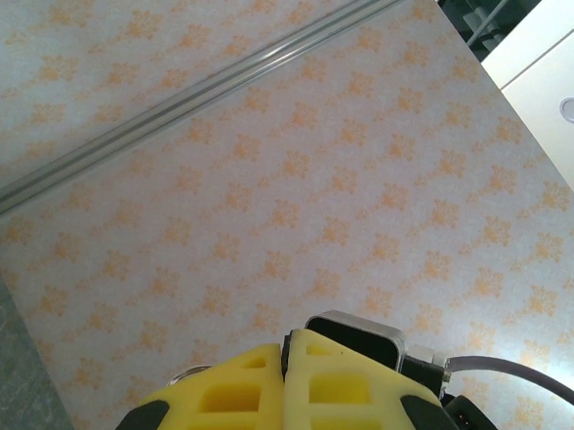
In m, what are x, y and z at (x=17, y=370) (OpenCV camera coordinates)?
(-0.393, 0.226, 0.549)

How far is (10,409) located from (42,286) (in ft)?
0.721

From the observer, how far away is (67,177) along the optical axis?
0.680m

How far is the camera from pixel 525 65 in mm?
2016

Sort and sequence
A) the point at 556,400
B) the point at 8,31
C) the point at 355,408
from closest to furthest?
the point at 355,408
the point at 8,31
the point at 556,400

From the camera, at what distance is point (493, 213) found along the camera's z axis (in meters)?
0.692

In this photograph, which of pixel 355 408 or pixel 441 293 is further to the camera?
pixel 441 293

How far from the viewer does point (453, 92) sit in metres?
0.720

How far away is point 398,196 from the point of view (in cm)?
69.8

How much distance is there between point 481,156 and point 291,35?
0.414m

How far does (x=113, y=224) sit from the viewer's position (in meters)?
0.684

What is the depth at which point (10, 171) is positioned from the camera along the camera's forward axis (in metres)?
0.626

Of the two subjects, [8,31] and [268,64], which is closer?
[8,31]

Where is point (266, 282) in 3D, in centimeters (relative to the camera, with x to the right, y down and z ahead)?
(-3.6, 11.9, 67.8)

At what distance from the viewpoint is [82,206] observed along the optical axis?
686 mm

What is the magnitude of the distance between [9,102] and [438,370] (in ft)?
1.905

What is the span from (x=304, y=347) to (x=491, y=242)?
0.702 metres

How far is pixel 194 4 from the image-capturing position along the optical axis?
509 millimetres

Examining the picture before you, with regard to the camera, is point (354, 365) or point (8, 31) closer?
point (354, 365)

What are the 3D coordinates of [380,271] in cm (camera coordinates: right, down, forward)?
(16.5, 10.0, 68.2)

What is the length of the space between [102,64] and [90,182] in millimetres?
249

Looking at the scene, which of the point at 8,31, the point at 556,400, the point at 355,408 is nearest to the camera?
the point at 355,408

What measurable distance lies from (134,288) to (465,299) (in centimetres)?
58.2
